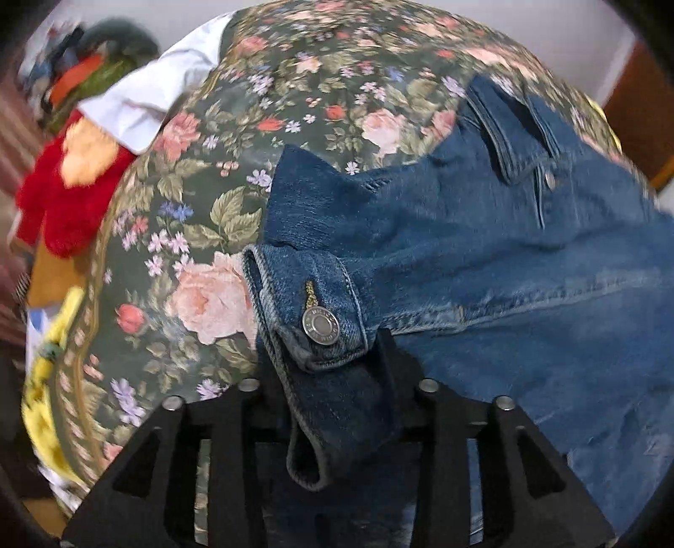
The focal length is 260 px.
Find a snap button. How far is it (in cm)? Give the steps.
Pixel: (319, 322)
Endpoints: (305, 310), (336, 340)
Size in pixels = √((336 − 305)² + (340 − 310)²) = 43 px
Real size ≈ 1.7 cm
Distance from the camera = focal length × real size ÷ size in pixels = 260 × 1.7 ÷ 43 = 10.3 cm
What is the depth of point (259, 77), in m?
0.203
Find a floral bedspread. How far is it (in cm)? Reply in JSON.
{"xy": [361, 84], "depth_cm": 21.3}
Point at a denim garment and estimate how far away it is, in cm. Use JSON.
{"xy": [511, 257], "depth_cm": 15.0}
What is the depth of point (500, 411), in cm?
6.0
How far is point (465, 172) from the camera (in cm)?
17.1
